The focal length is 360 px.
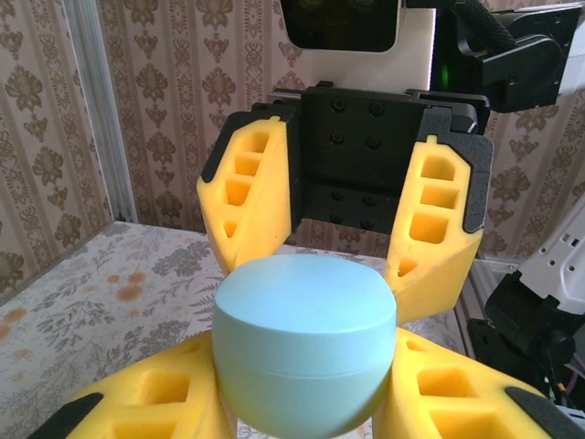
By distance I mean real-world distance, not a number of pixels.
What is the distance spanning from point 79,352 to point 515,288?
56.3 cm

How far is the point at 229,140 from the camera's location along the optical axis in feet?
0.46

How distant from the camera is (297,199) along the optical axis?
0.571 ft

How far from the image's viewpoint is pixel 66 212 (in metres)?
0.70

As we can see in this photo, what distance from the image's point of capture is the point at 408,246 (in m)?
0.10

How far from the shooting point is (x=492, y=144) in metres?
0.12

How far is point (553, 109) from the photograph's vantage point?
58.6 centimetres

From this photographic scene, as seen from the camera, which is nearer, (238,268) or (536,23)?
(238,268)

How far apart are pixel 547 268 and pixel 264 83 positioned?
532mm

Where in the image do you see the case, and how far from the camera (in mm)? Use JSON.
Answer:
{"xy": [304, 343], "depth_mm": 59}

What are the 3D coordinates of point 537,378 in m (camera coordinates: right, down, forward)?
(0.295, 0.193, 0.430)

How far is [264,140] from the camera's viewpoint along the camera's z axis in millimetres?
140

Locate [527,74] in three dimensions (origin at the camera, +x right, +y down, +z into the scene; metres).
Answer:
(0.134, -0.084, 0.203)

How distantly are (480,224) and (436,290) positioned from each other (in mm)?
23

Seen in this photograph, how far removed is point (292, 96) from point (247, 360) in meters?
0.13

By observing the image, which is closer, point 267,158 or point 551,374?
point 267,158

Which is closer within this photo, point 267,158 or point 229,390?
point 229,390

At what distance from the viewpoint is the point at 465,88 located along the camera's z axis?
0.20 m
